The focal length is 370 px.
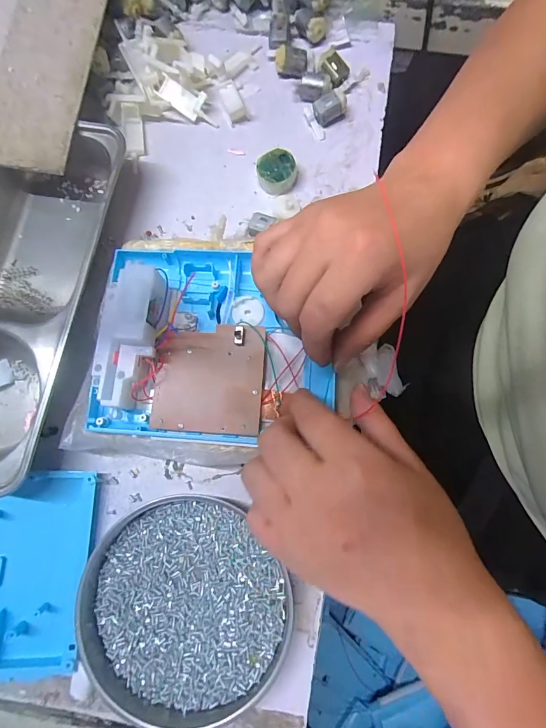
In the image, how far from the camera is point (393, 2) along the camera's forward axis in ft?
1.139

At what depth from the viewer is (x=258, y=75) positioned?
1.134ft

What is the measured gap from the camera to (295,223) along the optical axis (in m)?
0.220

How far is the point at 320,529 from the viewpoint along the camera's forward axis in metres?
0.171

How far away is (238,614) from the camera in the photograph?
24.9 cm

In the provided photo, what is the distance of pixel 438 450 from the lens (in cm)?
33.1

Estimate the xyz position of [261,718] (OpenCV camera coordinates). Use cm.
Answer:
(-0.7, 23.7, 24.9)

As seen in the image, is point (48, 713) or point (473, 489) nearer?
point (48, 713)

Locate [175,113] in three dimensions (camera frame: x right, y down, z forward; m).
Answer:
(-0.088, -0.226, 0.335)

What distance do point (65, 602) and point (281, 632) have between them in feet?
0.494

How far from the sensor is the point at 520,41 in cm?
23.4

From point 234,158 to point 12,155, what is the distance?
17.3 cm

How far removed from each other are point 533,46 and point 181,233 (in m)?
0.268

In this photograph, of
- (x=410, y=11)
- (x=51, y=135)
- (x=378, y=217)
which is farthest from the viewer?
(x=410, y=11)

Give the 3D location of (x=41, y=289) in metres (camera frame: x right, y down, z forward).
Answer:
(-0.190, -0.061, 0.305)

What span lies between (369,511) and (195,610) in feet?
0.549

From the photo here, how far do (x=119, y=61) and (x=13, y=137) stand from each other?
121mm

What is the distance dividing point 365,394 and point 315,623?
0.169 metres

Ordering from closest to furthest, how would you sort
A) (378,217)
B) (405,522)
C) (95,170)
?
(405,522), (378,217), (95,170)

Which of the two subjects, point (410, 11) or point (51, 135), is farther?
point (410, 11)

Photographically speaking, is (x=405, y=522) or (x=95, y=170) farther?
(x=95, y=170)

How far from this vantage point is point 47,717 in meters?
0.246

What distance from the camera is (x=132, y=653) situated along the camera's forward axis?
0.247m
